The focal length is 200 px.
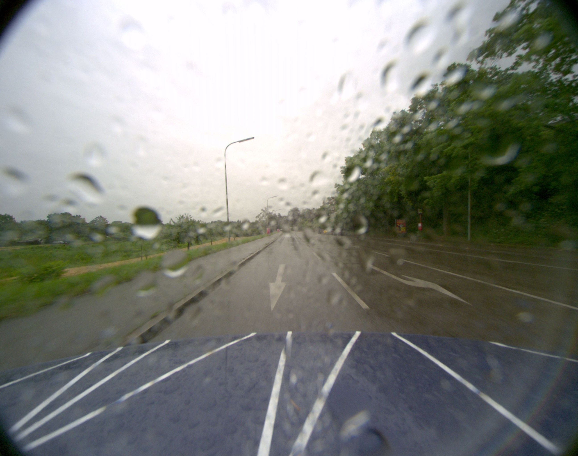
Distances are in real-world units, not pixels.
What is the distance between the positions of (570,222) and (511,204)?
5493 mm

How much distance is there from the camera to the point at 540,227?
13128 mm

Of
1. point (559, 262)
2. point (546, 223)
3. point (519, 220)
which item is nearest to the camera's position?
point (559, 262)

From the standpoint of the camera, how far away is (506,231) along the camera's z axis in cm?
1465

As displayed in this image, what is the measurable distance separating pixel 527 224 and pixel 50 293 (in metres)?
24.0

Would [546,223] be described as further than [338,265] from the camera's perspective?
Yes

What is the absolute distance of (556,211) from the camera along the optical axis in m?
13.7

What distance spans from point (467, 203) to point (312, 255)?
16.7 m

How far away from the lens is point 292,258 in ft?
35.9

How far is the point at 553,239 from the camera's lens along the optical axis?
1175 centimetres

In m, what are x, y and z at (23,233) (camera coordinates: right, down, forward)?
(-100.22, 1.33, 76.17)

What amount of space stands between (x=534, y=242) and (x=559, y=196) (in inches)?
237

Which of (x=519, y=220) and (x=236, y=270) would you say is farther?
(x=519, y=220)

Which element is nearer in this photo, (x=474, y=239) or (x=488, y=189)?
(x=474, y=239)

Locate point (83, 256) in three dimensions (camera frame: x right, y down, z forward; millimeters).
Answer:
(-32891, 4134, 32229)

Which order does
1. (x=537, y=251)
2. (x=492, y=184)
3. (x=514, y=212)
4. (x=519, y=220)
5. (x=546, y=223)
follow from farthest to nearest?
(x=492, y=184), (x=514, y=212), (x=519, y=220), (x=546, y=223), (x=537, y=251)

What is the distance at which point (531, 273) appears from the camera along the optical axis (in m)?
6.31

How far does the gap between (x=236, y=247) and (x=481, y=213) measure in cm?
2122

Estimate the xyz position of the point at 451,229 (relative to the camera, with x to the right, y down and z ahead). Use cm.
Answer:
(1514, -7, 1907)

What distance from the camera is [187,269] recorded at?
7584 mm

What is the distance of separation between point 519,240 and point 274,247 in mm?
16819

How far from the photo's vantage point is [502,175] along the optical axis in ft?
60.0

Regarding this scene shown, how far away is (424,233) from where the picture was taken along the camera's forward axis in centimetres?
2369
